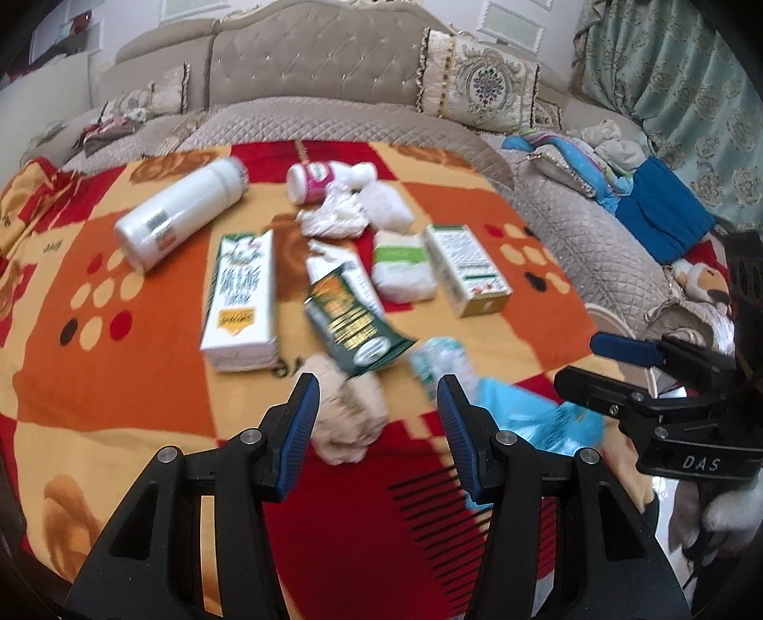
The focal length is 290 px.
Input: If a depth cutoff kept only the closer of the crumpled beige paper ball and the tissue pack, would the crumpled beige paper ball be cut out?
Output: no
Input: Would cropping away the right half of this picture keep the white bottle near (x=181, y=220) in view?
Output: yes
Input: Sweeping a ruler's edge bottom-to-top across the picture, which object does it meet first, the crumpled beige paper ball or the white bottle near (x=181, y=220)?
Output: the crumpled beige paper ball
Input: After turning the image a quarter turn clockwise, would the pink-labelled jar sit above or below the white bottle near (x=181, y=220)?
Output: below
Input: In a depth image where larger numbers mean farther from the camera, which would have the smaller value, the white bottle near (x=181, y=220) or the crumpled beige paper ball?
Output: the crumpled beige paper ball
